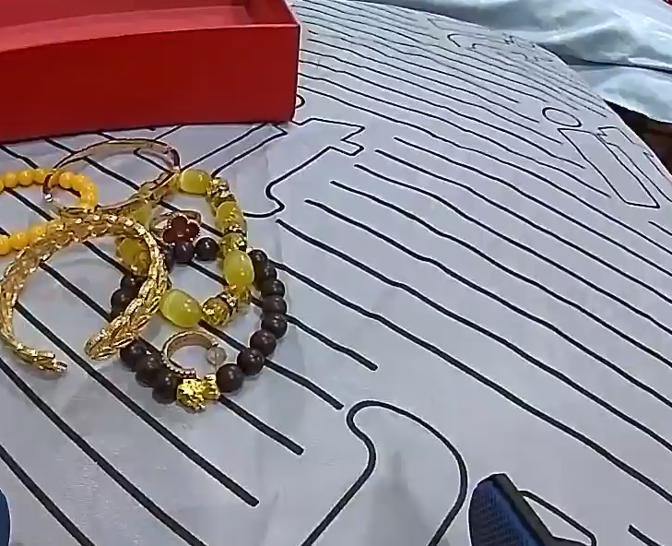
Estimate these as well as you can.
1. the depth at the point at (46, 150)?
approx. 24.5 centimetres
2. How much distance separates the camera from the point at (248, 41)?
approx. 24.4 centimetres
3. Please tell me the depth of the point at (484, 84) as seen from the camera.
approx. 35.8 centimetres
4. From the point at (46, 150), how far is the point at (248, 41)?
approx. 10.9 centimetres
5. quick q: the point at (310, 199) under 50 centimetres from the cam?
yes
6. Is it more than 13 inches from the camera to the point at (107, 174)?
no
